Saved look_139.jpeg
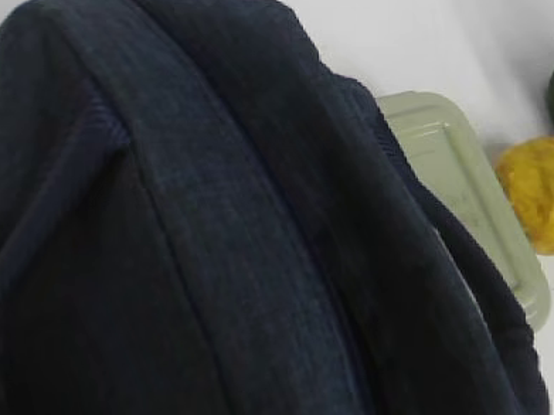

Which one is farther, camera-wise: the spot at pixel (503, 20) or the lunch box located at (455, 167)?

The spot at pixel (503, 20).

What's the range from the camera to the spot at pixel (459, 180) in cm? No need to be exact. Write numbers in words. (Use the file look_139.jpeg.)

Thirty-nine centimetres.

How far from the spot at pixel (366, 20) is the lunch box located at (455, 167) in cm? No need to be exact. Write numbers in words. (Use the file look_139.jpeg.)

Twelve centimetres.

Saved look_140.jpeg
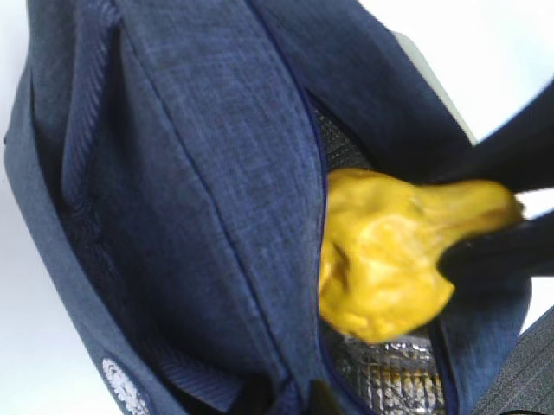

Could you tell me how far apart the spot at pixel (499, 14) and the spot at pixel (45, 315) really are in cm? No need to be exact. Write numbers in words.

Forty-nine centimetres.

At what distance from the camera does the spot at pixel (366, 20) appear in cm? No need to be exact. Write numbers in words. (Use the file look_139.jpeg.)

Forty-five centimetres.

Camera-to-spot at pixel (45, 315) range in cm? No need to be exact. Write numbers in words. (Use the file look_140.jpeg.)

Twenty-seven centimetres.

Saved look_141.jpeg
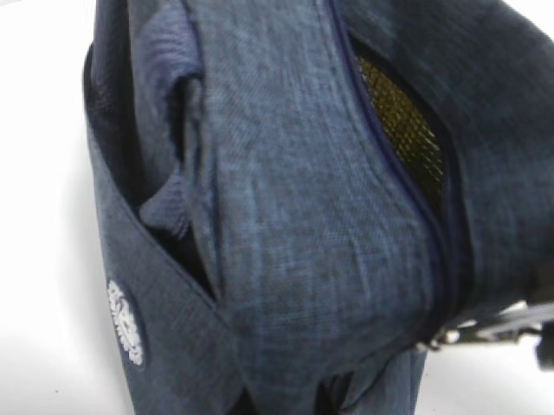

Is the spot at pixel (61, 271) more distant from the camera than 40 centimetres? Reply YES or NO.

NO.

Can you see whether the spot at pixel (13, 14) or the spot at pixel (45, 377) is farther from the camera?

The spot at pixel (13, 14).

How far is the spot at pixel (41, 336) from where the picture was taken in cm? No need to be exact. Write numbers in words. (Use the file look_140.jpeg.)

Twenty-seven centimetres.

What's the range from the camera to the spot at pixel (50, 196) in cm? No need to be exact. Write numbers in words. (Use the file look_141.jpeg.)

Twenty-nine centimetres.

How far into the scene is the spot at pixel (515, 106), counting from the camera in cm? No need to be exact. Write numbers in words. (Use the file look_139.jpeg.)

Forty-eight centimetres.

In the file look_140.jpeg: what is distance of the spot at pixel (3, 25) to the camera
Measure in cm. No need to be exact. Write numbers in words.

Thirty centimetres.

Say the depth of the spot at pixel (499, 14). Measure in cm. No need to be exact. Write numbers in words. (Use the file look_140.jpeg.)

Forty-five centimetres.

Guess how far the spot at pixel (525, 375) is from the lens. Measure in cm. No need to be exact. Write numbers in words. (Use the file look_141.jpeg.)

Twenty-five centimetres.

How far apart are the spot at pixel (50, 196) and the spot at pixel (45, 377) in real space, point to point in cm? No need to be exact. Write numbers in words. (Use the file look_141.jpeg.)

Twelve centimetres.

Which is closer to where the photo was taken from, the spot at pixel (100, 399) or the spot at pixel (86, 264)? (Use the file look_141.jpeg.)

The spot at pixel (100, 399).

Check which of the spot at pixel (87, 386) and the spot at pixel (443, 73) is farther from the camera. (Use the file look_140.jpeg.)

The spot at pixel (443, 73).

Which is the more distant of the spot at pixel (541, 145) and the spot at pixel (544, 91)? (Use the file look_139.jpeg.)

The spot at pixel (544, 91).

